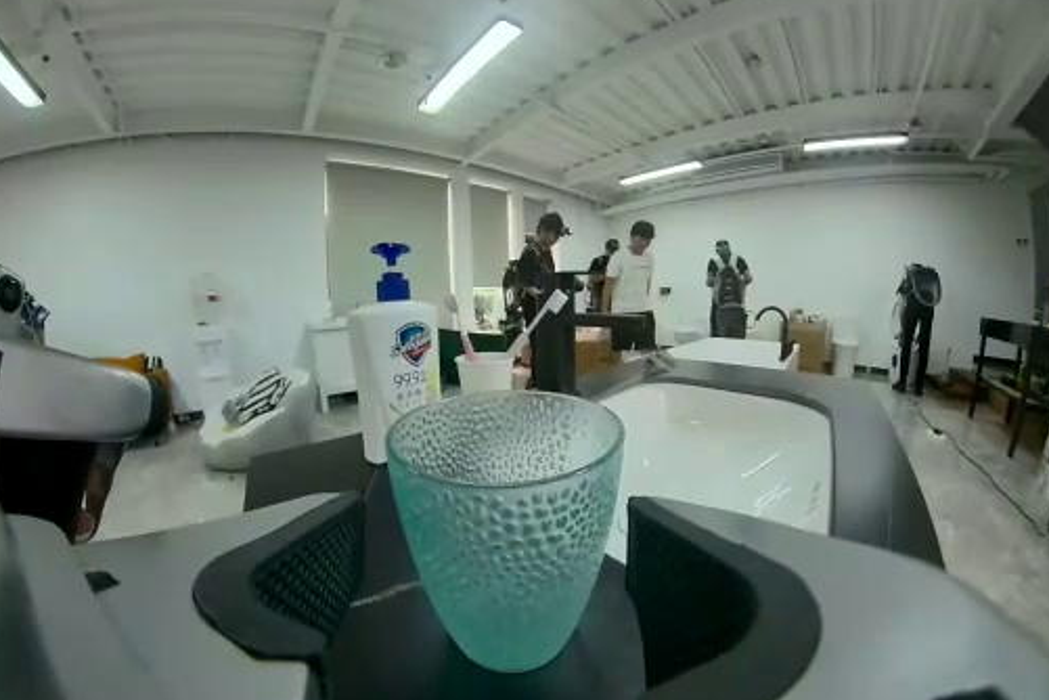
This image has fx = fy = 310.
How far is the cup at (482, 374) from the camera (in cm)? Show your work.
Actual span: about 5.7 cm
Endpoints: (459, 374), (511, 374)
Apparent span = 511 - 459 = 52 px
Distance = focal length * actual span / apparent span = 310 * 5.7 / 52 = 34.0 cm
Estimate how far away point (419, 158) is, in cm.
341.2
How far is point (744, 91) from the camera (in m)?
2.025
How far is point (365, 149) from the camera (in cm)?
302.9
